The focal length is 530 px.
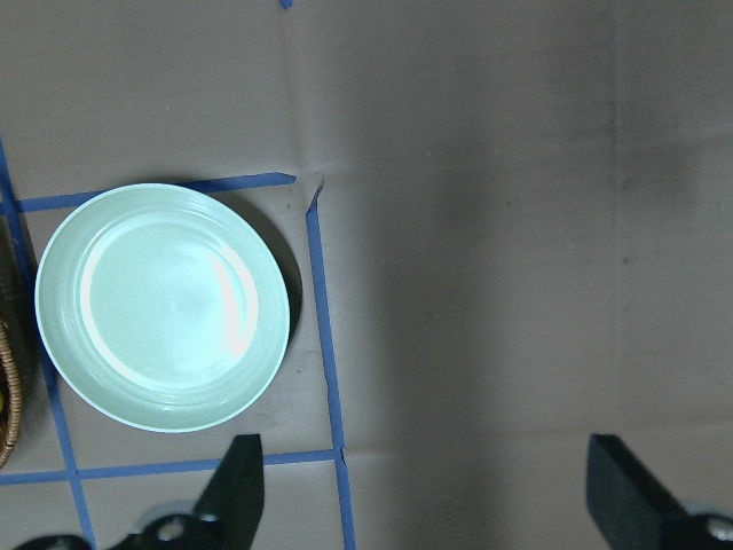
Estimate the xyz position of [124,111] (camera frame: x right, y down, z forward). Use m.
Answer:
(-0.187, -0.126, 0.403)

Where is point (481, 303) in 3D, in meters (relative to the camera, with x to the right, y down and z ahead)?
(0.090, 0.021, 0.428)

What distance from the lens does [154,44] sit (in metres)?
0.39

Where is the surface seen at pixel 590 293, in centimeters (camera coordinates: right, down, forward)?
(17.7, 1.4, 42.6)

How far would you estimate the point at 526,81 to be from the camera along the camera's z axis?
396 mm

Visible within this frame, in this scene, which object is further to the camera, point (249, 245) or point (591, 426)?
point (591, 426)

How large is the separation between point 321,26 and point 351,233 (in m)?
0.15

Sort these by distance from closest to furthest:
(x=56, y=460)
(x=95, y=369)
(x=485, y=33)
(x=485, y=33), (x=95, y=369), (x=56, y=460)

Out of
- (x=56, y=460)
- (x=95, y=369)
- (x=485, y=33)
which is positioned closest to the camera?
(x=485, y=33)

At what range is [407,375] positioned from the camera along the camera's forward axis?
0.44m

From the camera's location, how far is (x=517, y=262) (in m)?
0.42

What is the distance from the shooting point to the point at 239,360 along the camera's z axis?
43.6cm

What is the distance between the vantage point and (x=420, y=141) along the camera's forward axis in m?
0.41

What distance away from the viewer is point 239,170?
41.1cm

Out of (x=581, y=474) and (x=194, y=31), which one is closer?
(x=194, y=31)

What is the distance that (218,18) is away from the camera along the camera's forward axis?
39.0 centimetres

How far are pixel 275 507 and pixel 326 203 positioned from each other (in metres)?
0.27

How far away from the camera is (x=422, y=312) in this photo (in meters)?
0.43

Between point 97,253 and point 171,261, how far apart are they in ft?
0.19

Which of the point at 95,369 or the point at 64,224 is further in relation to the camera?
the point at 95,369

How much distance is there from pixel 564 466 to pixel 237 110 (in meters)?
0.40

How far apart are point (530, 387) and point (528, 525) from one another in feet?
0.42

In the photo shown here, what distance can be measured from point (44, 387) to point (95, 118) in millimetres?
228
